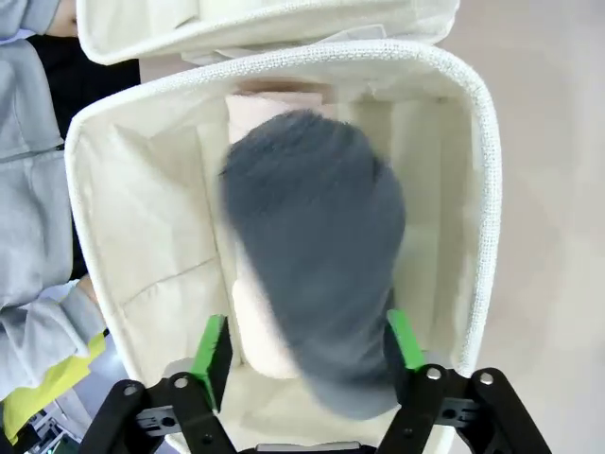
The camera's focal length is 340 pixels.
[INFO] foreground pick, the spot at pixel (353, 158) vs the spot at pixel (153, 348): The spot at pixel (353, 158)
[INFO] the dark grey towel @ (316, 292) depth estimate: 0.132m
[INFO] distance from camera to the spot at pixel (117, 264): 0.207m
[INFO] the spot at pixel (353, 158) distance from the dark grey towel @ (316, 292): 0.054m
[INFO] the spot at pixel (301, 258) camera depth: 0.129m
